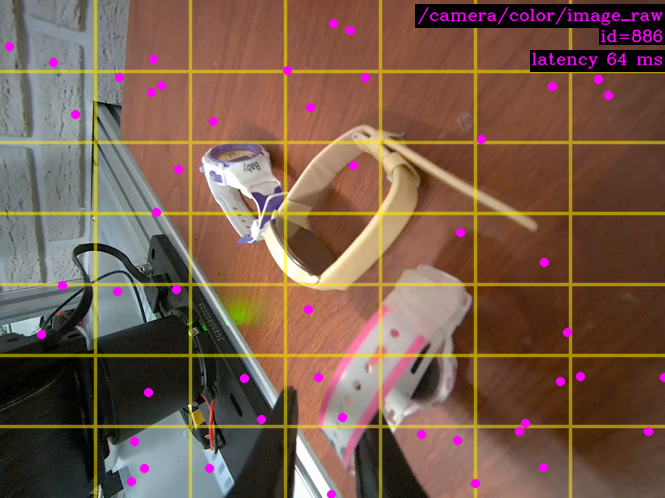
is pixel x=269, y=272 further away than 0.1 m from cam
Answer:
yes
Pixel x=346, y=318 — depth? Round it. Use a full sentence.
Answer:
The depth of pixel x=346, y=318 is 0.13 m.
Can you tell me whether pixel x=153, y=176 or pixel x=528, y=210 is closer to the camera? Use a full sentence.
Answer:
Of pixel x=528, y=210 and pixel x=153, y=176, the one nearer the lens is pixel x=528, y=210.
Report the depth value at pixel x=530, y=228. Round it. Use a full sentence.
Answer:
From the lens, pixel x=530, y=228 is about 0.08 m away.
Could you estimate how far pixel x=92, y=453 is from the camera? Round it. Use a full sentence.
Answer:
The range from the camera to pixel x=92, y=453 is 0.15 m.
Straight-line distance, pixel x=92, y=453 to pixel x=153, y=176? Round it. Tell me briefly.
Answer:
Straight-line distance, pixel x=92, y=453 to pixel x=153, y=176: 0.19 m.
